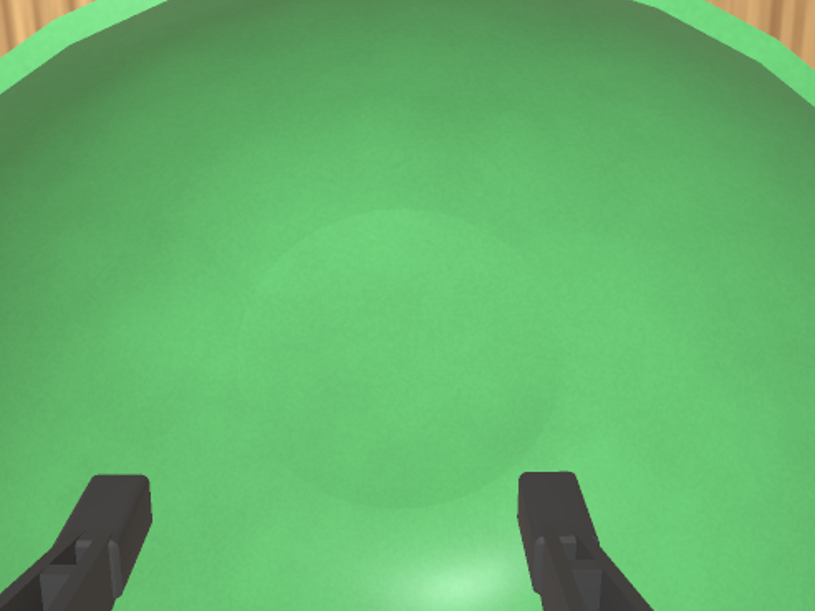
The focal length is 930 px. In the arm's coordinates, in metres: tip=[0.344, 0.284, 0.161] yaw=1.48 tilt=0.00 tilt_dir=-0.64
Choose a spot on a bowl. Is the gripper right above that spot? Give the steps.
Bowl: at (398, 307)
Where the gripper would land: (355, 313)
Gap right in the picture ≈ 0.008 m
Gap up in the picture ≈ 0.002 m
Picture right, in the arm's axes = (cos(yaw), sin(yaw)) = (cos(1.48), sin(1.48)) = (0.091, 0.996)
Picture up, in the arm's axes = (-sin(yaw), cos(yaw)) = (-0.996, 0.091)
Move = gap right × picture right + gap up × picture up = 0.008 × (0.091, 0.996) + 0.002 × (-0.996, 0.091) = (-0.001, 0.008) m
Goal = tip + move = (0.344, 0.284) + (-0.001, 0.008) = (0.343, 0.292) m
Distance to move = √((-0.001)² + 0.008²) = 0.008 m
Lined up (within 0.02 m)? 0.008 < 0.02, so yes
